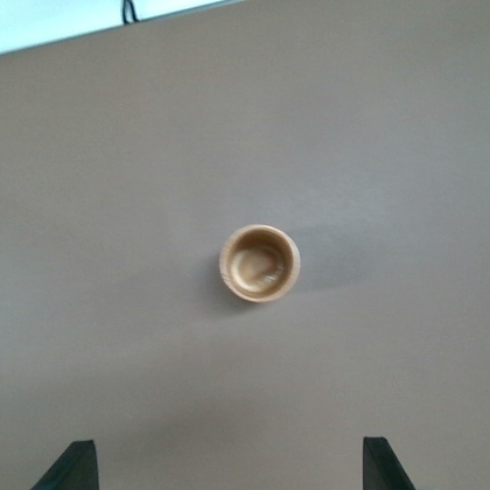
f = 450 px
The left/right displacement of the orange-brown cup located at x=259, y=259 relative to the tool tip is 1.3 cm right.
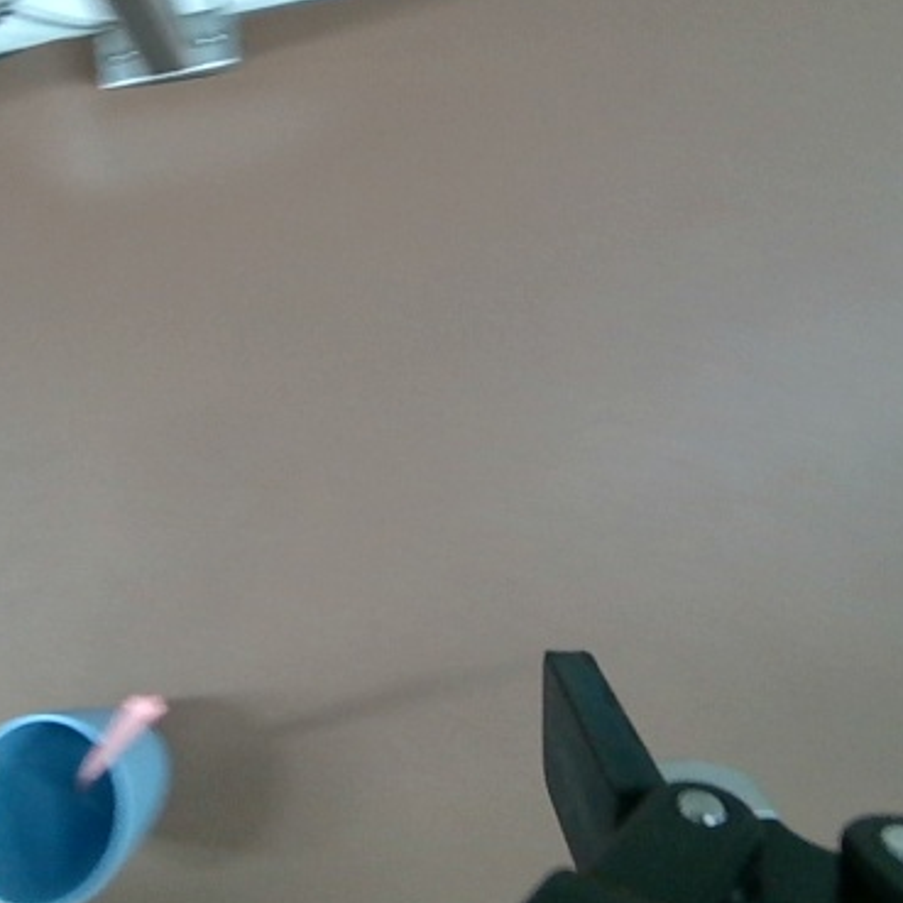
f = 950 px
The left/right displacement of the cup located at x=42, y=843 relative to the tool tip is 11.9 cm left.
